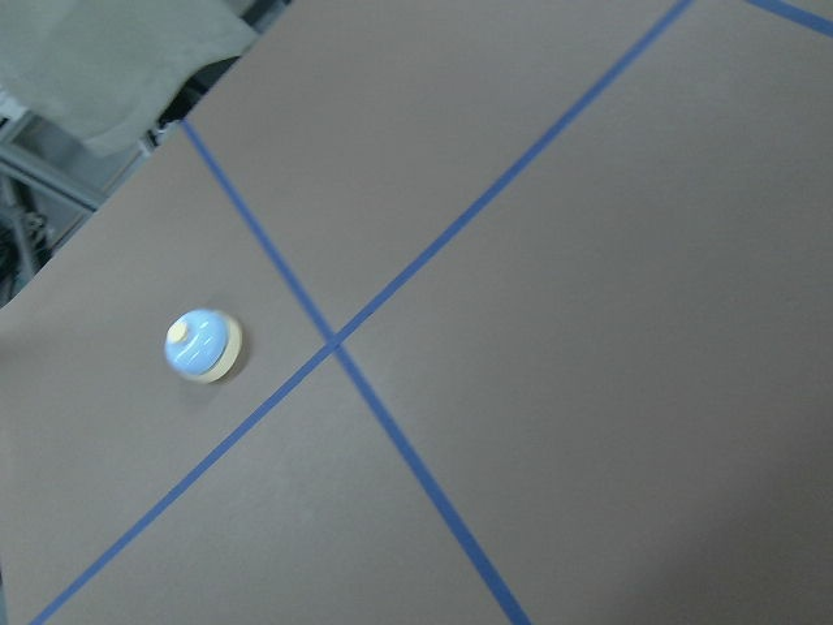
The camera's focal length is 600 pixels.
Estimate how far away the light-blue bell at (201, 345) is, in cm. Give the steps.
Physical span ≈ 6.5 cm
Opposite edges: (182, 374), (223, 313)
Span in the image = √((223 - 182)² + (374 - 313)²) = 73 px
Depth = focal length · physical span / span in the image = 600 · 6.5 / 73 = 53.4 cm
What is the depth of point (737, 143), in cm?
42.2
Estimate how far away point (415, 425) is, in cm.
43.6
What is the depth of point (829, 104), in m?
0.403
